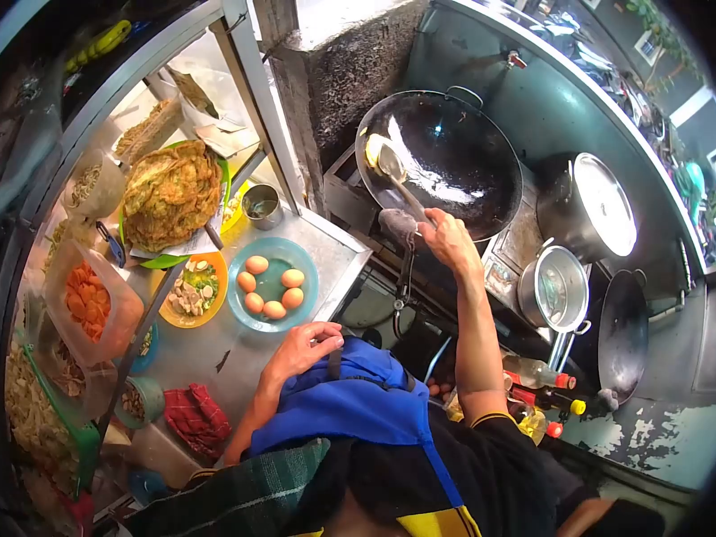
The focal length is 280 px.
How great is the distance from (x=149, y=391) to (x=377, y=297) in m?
1.109

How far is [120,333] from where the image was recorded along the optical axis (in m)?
0.293

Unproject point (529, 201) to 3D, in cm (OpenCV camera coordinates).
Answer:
(57.4, -22.4, 76.6)

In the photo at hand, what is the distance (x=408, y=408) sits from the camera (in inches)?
11.81

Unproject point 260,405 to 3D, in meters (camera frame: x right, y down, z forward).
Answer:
(-0.153, 0.220, 0.383)

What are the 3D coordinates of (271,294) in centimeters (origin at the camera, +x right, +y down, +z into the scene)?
(-20.0, 6.0, 61.4)

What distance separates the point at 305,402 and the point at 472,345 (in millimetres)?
259

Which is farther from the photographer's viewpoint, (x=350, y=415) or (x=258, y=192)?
(x=258, y=192)

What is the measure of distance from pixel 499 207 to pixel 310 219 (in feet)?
1.719

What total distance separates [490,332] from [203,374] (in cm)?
65.7

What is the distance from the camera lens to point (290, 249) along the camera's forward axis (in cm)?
62.3

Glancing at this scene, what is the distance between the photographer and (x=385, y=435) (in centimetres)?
24.9

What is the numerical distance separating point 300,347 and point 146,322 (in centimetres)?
26.4

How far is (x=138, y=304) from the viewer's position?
1.034 ft

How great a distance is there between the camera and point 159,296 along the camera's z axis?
1.139 feet

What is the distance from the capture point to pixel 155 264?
32.4 cm

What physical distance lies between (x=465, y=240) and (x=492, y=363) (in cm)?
18.9

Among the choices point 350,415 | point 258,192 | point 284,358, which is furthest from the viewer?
point 258,192

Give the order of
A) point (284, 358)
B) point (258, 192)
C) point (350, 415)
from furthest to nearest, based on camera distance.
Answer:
point (258, 192) → point (284, 358) → point (350, 415)

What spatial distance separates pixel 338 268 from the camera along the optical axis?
0.658 metres

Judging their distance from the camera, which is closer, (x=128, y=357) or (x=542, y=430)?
(x=128, y=357)

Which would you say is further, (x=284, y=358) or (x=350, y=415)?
(x=284, y=358)

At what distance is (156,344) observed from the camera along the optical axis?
0.549 m
